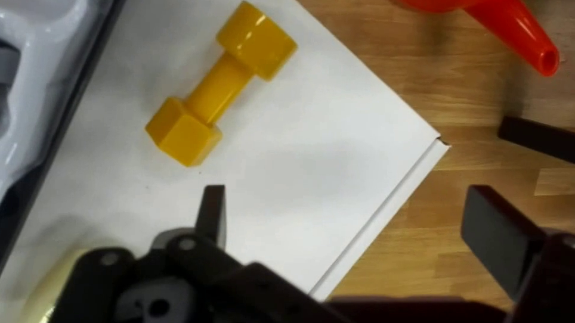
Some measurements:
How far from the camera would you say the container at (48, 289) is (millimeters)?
Depth: 179 millimeters.
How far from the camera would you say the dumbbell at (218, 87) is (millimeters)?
Depth: 176 millimeters.
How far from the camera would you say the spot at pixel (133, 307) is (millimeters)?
Depth: 107 millimeters.
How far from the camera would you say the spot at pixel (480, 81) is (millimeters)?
Depth: 364 millimeters.
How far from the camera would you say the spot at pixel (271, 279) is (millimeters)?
Depth: 94 millimeters.
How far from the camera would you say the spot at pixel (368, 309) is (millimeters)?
Depth: 95 millimeters.
